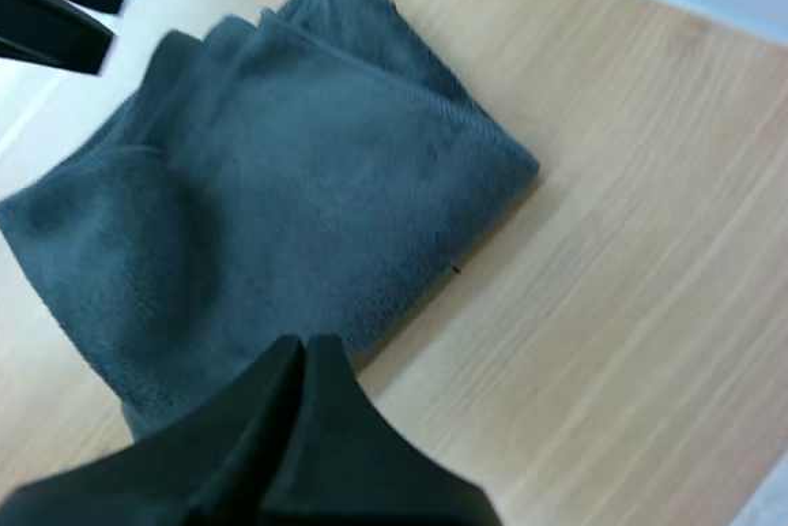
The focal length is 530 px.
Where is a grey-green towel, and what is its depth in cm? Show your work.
Position in the image: (298, 169)
Endpoints: (86, 357), (426, 46)
Size in pixels = sqrt((426 - 86)^2 + (357 - 46)^2) = 461 px
Physical size: about 19.5 cm
Distance = focal length * physical size / size in pixels = 530 * 19.5 / 461 = 22.4 cm
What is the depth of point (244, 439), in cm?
6.7
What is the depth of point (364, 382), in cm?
21.8
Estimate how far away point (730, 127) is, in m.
0.196
